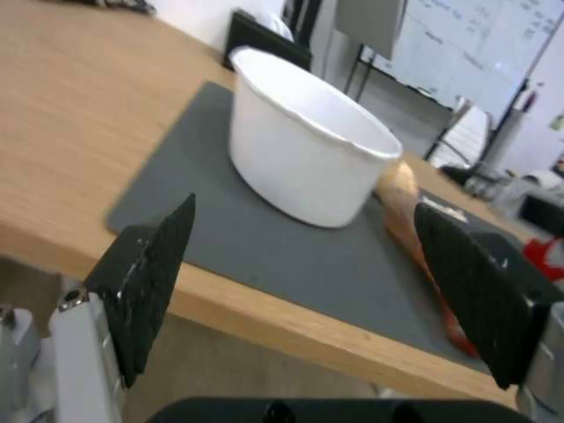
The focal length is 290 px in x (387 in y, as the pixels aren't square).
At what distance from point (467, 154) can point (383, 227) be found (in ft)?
8.53

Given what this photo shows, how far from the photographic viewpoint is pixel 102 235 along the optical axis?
0.22m

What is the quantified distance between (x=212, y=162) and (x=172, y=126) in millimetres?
75

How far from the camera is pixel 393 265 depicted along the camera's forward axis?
36.6 centimetres

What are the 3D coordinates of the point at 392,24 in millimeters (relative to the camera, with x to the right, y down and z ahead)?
(639, -805, 1633)

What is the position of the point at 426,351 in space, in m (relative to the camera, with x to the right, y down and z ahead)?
(0.144, 0.104, 0.282)

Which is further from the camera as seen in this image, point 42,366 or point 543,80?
point 543,80

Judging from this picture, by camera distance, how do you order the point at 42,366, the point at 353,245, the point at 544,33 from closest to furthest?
the point at 42,366 → the point at 353,245 → the point at 544,33

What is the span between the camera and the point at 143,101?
1.317 ft

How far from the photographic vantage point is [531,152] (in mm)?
2920

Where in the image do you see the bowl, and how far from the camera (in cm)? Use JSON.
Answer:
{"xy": [305, 154], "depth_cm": 30.1}

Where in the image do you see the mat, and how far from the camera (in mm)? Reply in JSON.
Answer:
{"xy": [235, 248], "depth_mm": 271}

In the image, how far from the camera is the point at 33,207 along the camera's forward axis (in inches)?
8.53

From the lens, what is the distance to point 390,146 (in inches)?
15.00

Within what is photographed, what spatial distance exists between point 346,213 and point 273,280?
14.4cm

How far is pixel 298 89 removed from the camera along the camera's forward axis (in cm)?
47.1

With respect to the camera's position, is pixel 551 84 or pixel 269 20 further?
pixel 551 84

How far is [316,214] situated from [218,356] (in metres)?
0.88

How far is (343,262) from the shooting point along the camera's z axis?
12.83 inches
